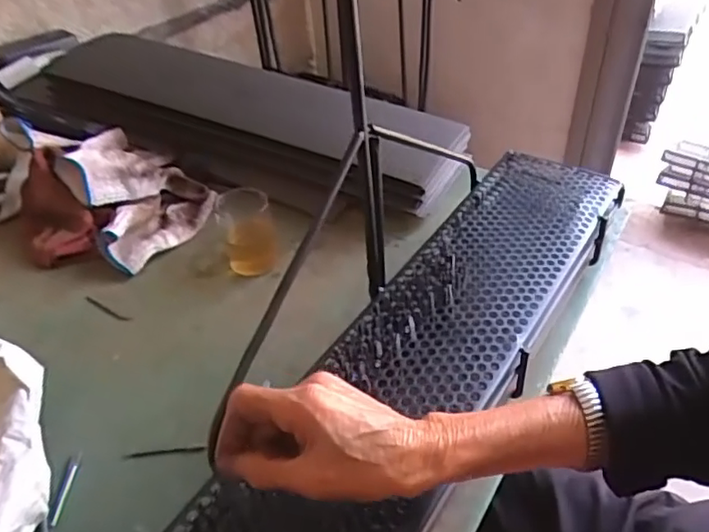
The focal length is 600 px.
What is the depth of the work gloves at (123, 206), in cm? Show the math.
Opposite edges: (4, 121), (214, 207)
Actual span ≈ 27.4 cm
Span in pixels = √((214 - 4)² + (207 - 121)²) = 227 px
Distance = focal length × actual span / span in pixels = 600 × 27.4 / 227 = 72.4 cm
